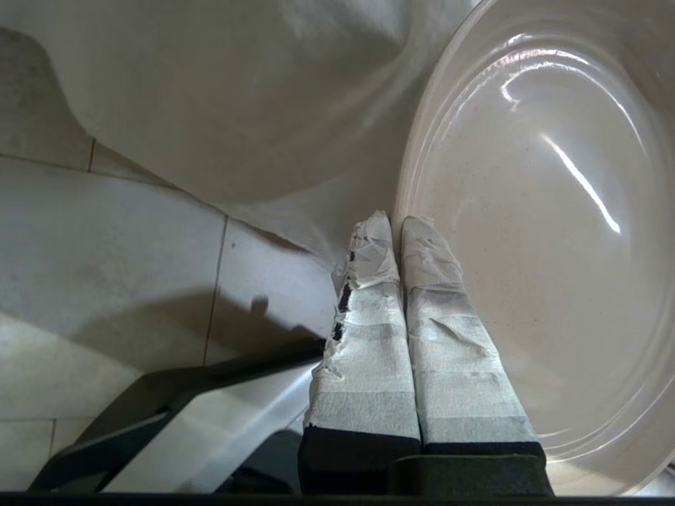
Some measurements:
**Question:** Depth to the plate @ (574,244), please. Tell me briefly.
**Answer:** Maybe 18.9 cm.

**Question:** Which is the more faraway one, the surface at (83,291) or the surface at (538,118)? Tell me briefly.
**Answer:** the surface at (83,291)

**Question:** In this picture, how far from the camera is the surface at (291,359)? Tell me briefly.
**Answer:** 51.1 cm, roughly.

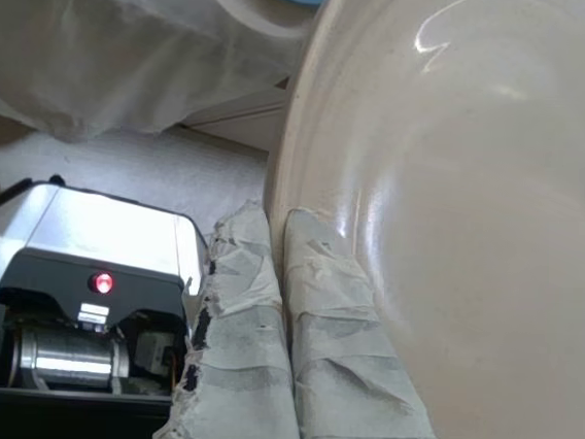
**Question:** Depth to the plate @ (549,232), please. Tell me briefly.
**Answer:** Maybe 19.9 cm.

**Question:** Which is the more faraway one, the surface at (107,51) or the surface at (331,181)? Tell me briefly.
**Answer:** the surface at (107,51)

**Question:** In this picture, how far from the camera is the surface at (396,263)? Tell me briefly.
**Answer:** 17.3 cm, roughly.

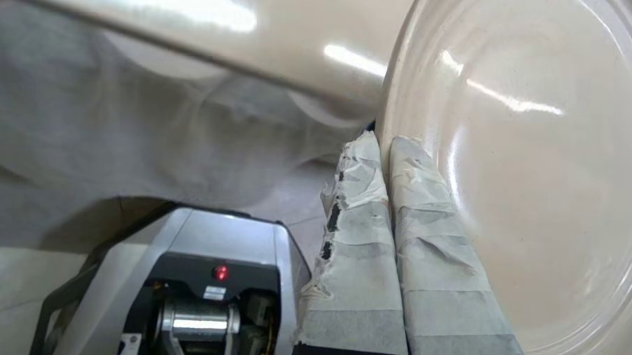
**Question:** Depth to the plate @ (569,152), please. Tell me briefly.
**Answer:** Maybe 18.2 cm.

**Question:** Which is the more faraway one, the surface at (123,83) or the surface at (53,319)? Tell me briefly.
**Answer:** the surface at (53,319)

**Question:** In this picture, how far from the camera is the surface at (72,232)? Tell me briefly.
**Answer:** 104.5 cm, roughly.

